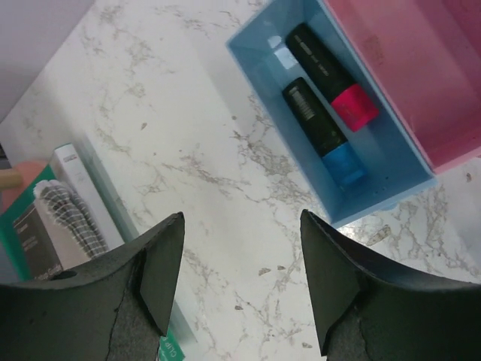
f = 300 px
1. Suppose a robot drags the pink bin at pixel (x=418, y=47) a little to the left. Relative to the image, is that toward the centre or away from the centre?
Toward the centre
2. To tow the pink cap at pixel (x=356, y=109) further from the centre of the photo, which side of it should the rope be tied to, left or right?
Right
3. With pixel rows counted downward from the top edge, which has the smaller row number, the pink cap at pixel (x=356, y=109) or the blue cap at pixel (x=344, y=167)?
The pink cap
